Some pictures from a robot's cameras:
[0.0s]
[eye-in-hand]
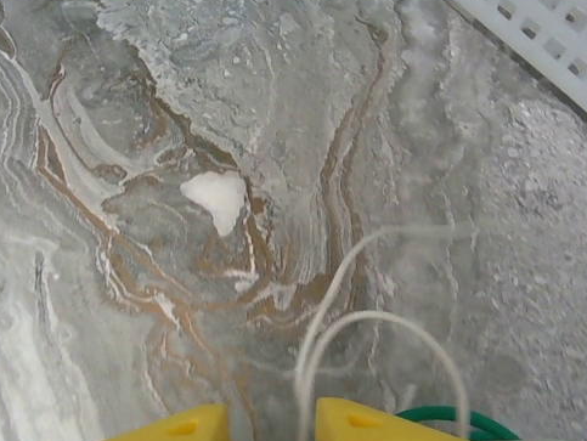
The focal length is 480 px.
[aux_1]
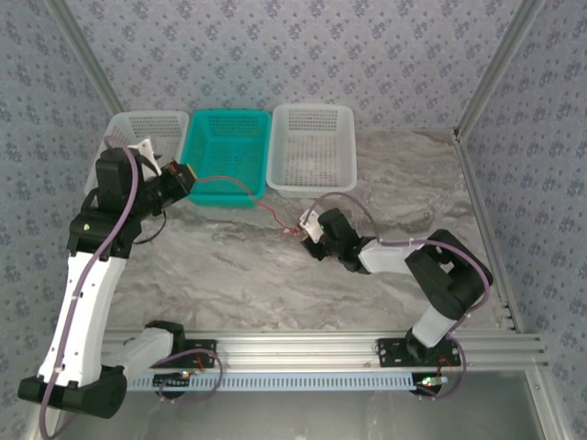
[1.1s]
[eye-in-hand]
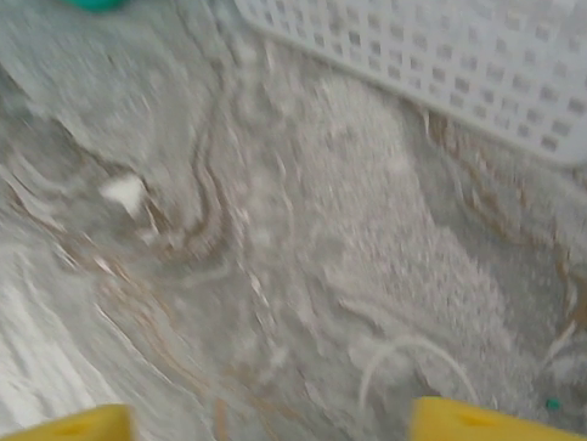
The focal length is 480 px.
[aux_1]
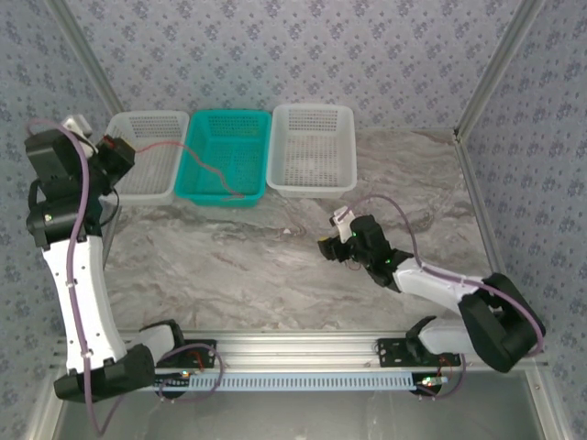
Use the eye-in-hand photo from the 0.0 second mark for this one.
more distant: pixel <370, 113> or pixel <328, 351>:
Pixel <370, 113>
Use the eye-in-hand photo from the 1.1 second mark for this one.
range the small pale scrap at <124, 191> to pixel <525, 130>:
0.178 metres
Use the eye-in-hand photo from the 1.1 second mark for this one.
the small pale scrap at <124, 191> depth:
0.217 metres
